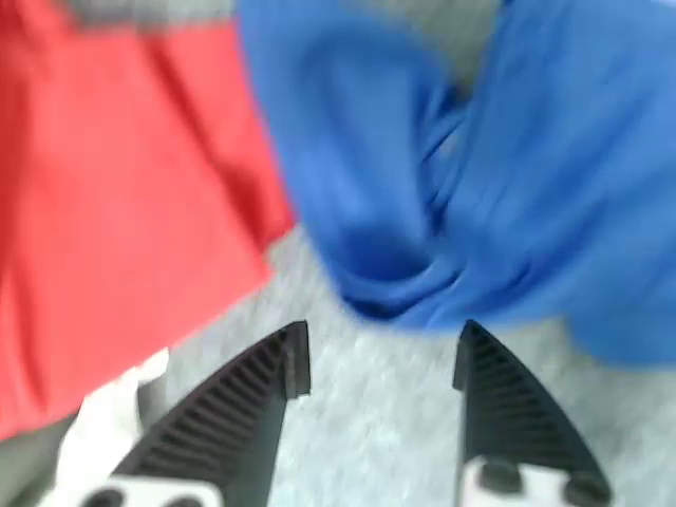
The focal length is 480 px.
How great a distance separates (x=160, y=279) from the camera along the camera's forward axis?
187 millimetres

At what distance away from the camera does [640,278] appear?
20.1 cm

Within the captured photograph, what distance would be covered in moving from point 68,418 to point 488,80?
0.213 m

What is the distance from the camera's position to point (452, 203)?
19.7 cm

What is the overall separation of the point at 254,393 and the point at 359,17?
14.3 centimetres

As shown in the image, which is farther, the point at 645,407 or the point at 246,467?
the point at 645,407

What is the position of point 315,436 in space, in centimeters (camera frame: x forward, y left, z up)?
(23.8, 1.0, -9.1)

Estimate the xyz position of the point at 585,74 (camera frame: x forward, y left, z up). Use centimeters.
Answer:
(18.2, -9.5, 6.9)

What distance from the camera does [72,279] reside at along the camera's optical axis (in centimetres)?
17.4

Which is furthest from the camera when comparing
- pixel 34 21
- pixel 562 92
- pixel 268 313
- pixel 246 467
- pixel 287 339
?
pixel 268 313

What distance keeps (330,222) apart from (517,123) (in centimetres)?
8.4

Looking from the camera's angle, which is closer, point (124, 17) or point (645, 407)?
point (124, 17)

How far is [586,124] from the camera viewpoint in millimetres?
187

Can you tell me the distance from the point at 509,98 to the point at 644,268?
0.091 metres

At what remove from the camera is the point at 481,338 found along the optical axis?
124 millimetres

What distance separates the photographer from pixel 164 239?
18.5 centimetres

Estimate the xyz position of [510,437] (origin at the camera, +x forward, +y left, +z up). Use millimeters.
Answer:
(88, -32, -34)

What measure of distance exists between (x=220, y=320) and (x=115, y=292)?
54mm

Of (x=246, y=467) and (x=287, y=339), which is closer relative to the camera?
(x=246, y=467)

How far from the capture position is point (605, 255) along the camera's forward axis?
197mm

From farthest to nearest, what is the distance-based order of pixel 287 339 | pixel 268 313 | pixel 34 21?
pixel 268 313 > pixel 34 21 > pixel 287 339

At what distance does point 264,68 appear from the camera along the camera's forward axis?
0.595 ft

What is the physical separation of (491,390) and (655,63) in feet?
0.499
